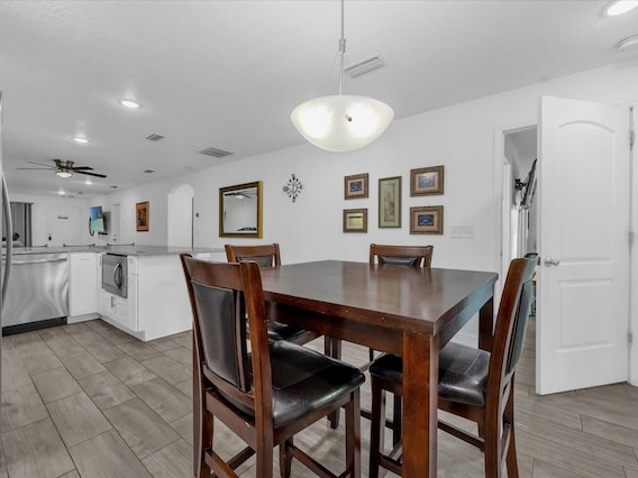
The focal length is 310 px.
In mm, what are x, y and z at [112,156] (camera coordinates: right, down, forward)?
(-3360, -1345, 4979)

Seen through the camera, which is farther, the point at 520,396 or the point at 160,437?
the point at 520,396

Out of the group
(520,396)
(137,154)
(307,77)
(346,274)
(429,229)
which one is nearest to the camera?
(346,274)

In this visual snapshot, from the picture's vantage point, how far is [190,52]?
7.20ft

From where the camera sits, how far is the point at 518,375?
2502mm

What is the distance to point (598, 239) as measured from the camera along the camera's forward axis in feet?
7.52

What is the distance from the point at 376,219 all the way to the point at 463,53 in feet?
6.03

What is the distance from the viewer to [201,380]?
3.72ft

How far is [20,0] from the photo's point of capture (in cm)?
168

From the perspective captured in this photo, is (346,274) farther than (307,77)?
No

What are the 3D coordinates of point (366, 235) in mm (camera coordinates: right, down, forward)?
(582, -47, 3763)

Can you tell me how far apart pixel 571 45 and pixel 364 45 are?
1429 mm

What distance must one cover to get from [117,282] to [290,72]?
109 inches

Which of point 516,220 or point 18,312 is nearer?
point 18,312

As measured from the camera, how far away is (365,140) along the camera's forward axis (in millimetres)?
1613

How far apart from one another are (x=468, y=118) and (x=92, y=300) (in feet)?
15.7

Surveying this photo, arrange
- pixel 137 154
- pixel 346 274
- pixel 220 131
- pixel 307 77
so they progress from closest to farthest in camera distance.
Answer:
pixel 346 274, pixel 307 77, pixel 220 131, pixel 137 154

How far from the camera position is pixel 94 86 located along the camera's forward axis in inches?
105

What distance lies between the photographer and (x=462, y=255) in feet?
10.1

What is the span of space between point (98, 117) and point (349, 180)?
293cm

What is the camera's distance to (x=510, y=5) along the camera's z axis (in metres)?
1.75

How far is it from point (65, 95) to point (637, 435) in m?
4.91

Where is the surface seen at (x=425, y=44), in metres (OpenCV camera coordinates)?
(0.73, -1.33, 2.12)
